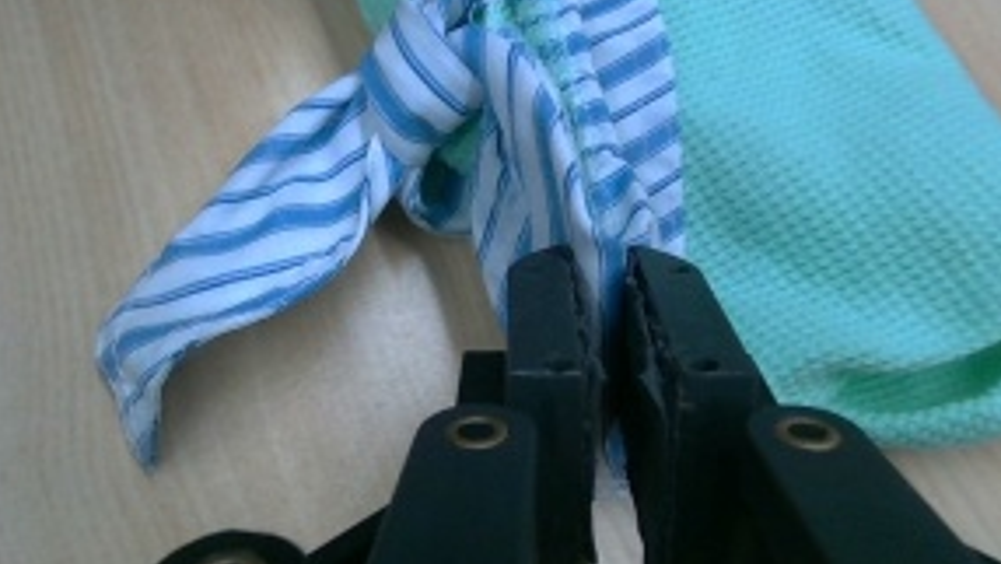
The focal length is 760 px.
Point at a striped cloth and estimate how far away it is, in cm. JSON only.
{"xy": [502, 117], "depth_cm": 9.3}
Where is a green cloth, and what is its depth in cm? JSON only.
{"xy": [936, 274], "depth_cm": 14.9}
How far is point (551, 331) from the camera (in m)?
0.080
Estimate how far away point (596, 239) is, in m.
0.091
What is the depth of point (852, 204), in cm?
15.0
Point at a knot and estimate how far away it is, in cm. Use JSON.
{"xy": [425, 92], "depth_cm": 9.9}
